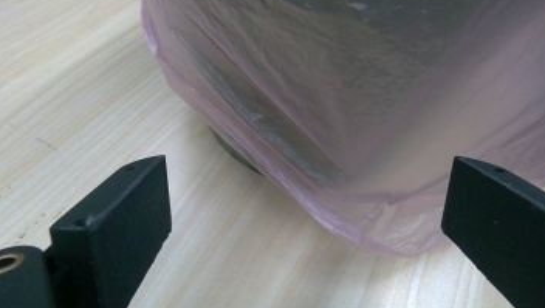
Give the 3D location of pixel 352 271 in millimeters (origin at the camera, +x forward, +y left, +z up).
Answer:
(187, -45, -66)

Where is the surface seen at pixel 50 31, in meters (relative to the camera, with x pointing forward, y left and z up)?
(0.296, 0.196, 0.108)

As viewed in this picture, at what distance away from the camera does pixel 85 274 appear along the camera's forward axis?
2.52 inches

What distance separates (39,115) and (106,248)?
0.23 m

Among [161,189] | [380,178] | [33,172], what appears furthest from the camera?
[33,172]

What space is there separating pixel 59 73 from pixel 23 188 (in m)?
0.10

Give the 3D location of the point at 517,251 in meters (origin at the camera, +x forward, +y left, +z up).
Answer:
(0.072, -0.053, -0.021)

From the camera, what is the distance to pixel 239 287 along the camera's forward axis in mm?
180

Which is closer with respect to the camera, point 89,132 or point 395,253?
point 395,253

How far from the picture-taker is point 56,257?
0.06 metres

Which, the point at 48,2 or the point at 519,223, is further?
the point at 48,2

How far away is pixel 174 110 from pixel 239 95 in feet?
0.39

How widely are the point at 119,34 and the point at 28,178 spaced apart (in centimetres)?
15.1

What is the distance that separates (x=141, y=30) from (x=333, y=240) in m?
0.25

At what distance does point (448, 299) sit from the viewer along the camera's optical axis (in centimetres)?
18.2

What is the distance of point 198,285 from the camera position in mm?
179

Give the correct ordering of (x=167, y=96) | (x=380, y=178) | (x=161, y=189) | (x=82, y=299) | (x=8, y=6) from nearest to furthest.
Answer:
1. (x=82, y=299)
2. (x=161, y=189)
3. (x=380, y=178)
4. (x=167, y=96)
5. (x=8, y=6)

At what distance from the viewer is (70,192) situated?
207 mm

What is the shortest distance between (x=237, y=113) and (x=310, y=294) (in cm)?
10.4

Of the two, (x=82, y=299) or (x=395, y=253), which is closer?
(x=82, y=299)

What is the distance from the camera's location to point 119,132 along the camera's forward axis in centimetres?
23.5

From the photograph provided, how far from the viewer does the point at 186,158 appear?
22.6cm

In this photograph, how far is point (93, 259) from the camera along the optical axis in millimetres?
63
